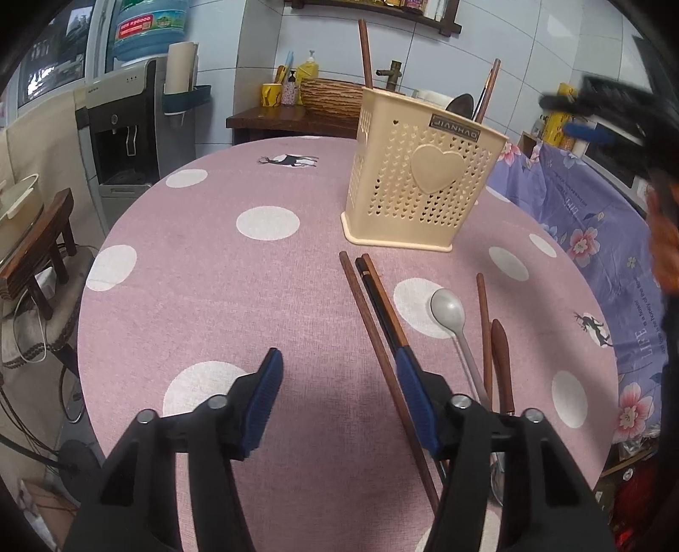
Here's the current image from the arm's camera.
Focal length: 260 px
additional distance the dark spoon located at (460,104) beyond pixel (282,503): 10.6 cm.
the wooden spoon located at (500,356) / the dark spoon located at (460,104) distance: 26.1 cm.
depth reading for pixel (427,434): 7.1 cm.
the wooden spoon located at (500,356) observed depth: 19.0 cm.
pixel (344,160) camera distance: 46.0 cm.
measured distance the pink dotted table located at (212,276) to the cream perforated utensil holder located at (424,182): 21.2 cm.
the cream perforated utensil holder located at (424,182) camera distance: 22.4 cm.
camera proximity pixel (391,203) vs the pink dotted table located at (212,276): The pink dotted table located at (212,276).
